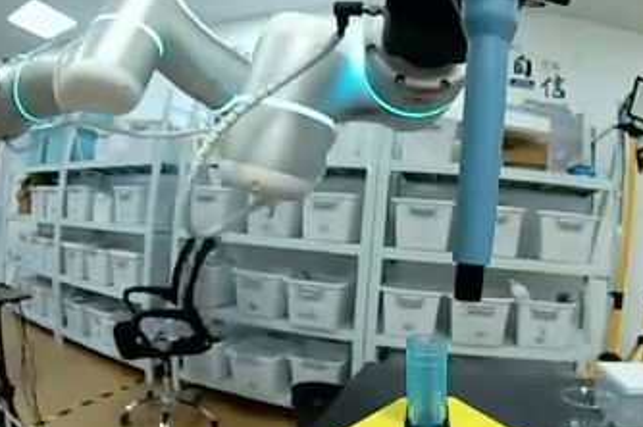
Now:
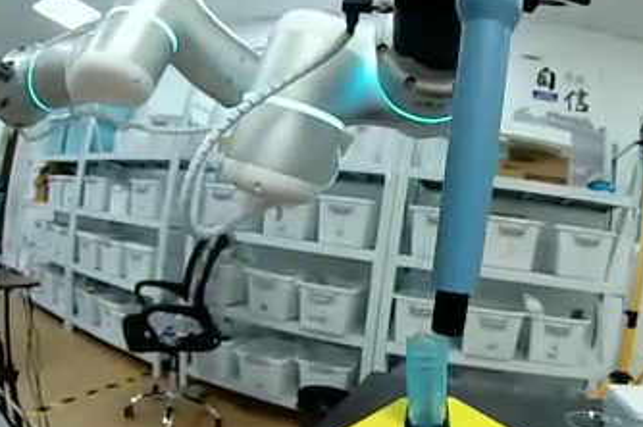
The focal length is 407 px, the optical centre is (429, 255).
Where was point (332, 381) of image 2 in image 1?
[324, 377]
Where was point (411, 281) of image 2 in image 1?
[396, 273]
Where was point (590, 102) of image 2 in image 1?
[566, 88]
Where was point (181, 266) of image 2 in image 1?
[169, 270]
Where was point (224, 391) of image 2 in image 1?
[218, 393]
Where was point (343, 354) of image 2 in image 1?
[334, 349]
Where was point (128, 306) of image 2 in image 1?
[117, 314]
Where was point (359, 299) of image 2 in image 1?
[346, 293]
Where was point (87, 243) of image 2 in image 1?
[73, 253]
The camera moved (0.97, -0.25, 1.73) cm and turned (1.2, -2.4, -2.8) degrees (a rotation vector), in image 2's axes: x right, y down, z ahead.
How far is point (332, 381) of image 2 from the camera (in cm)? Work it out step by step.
In image 1: (324, 377)
Lens distortion: too large to triangulate
Depth ≈ 194.4 cm
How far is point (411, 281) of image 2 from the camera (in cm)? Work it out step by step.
In image 1: (396, 273)
Lens distortion: small
With the camera's turn undone = (396, 273) rotated by (-1.2, 2.4, 2.8) degrees = (412, 280)
Disparity in x = 412 - 411 = 1 px, too small to triangulate
Depth ≈ 217.6 cm
